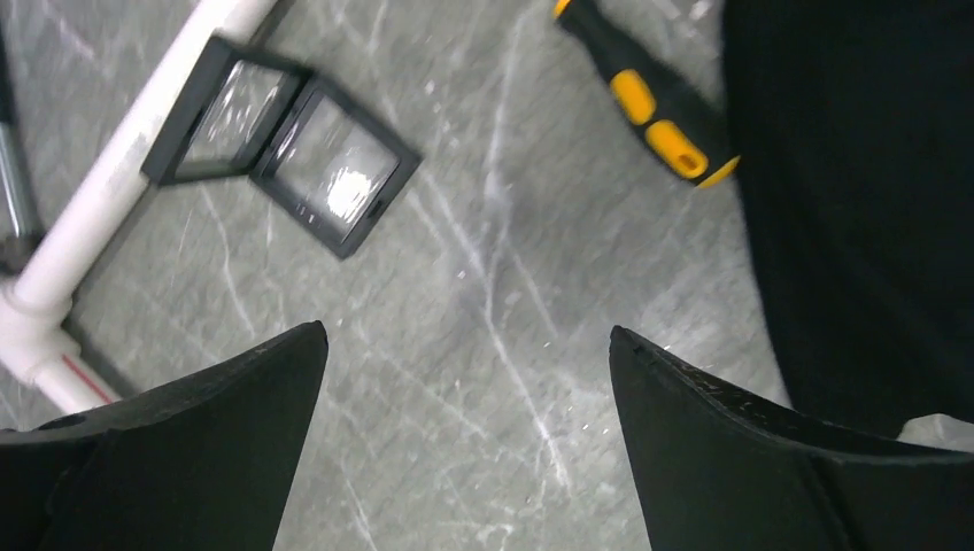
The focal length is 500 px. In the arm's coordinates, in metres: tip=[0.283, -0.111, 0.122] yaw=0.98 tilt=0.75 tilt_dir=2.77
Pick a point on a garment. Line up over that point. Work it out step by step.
Garment: at (850, 71)
Where the gripper would land: (518, 279)
Error right in the picture ≈ 0.133 m
Error up in the picture ≈ 0.091 m
Picture right, in the arm's axes = (cos(yaw), sin(yaw)) = (cos(0.98), sin(0.98)) = (0.557, 0.830)
Picture up, in the arm's axes = (-sin(yaw), cos(yaw)) = (-0.830, 0.557)
Move = error right * picture right + error up * picture up = 0.133 * (0.557, 0.830) + 0.091 * (-0.830, 0.557) = (-0.001, 0.161) m
New position = tip + move = (0.283, -0.111) + (-0.001, 0.161) = (0.282, 0.050) m
Length of the move = sqrt((-0.001)^2 + 0.161^2) = 0.161 m
Lined up before the move (within 0.02 m)? 0.161 >= 0.02, so no
